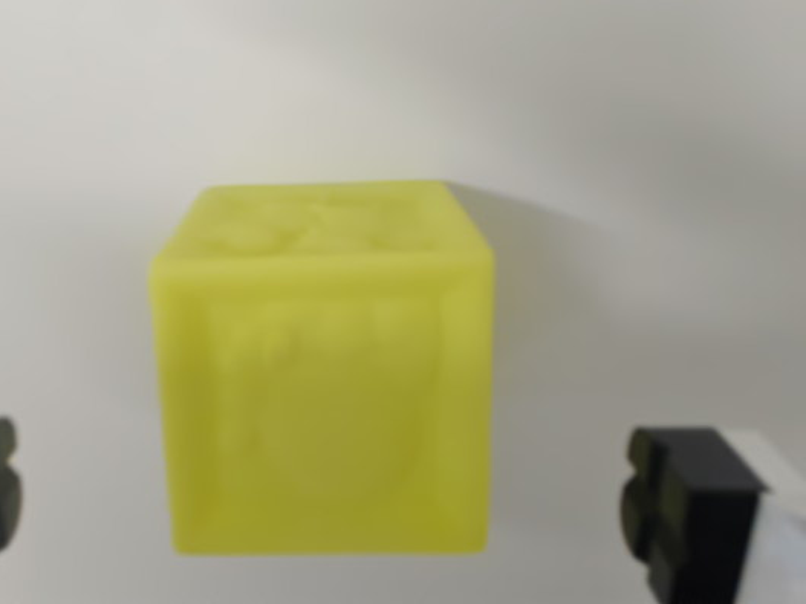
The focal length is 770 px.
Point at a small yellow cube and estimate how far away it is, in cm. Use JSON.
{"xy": [325, 312], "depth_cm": 12.4}
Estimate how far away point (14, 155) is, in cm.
16.8
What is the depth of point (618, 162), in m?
0.165
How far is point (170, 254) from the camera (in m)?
0.128
